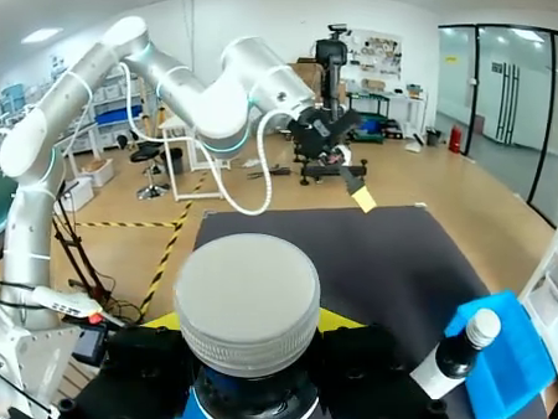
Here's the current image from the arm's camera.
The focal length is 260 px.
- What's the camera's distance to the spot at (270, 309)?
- 0.066 meters
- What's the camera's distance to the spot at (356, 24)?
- 3.329 meters
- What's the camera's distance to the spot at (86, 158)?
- 3.322 meters
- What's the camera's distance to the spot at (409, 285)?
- 0.493 meters
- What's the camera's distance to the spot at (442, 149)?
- 3.671 meters
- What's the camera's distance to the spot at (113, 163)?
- 3.155 meters
